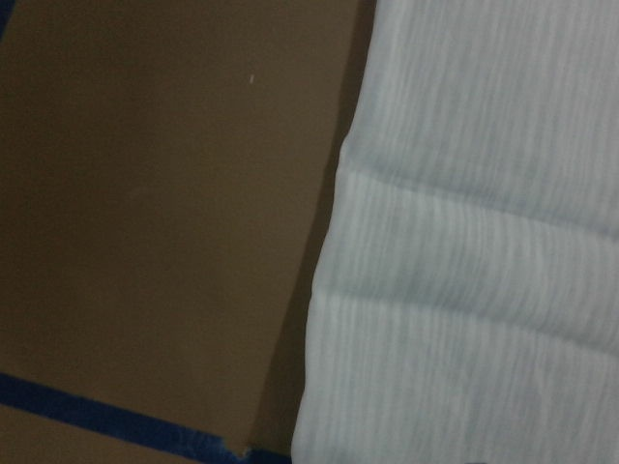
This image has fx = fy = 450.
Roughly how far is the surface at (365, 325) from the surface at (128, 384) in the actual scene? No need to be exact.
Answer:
0.08m.
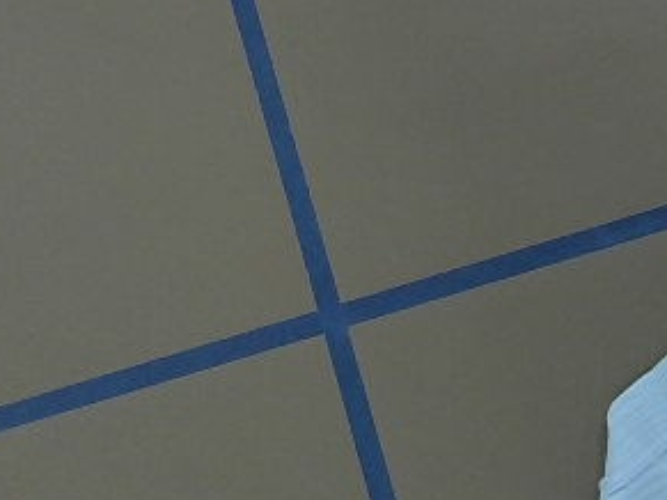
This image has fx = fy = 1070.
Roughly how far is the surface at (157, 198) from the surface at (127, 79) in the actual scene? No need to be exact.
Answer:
0.06m.
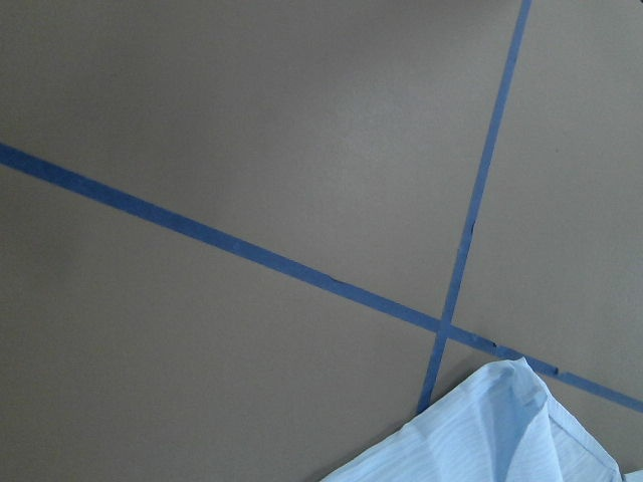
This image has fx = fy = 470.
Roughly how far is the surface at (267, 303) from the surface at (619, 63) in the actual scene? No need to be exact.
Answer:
0.43m.
